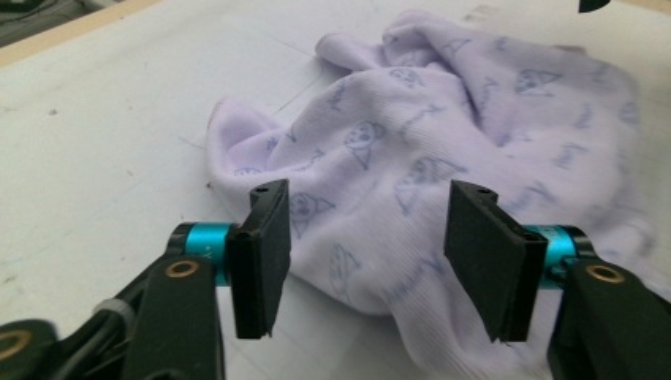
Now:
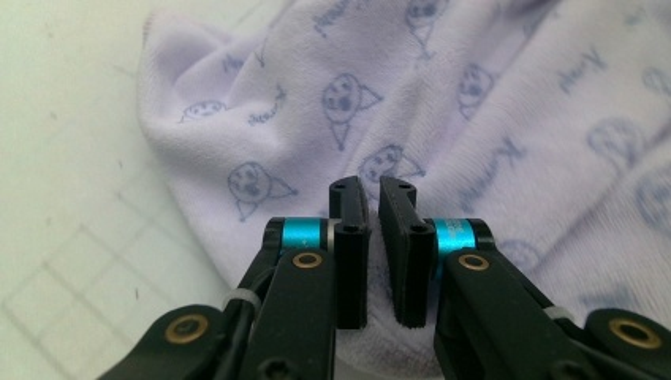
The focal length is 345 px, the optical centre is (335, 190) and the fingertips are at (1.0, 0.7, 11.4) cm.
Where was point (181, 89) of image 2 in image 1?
[232, 155]
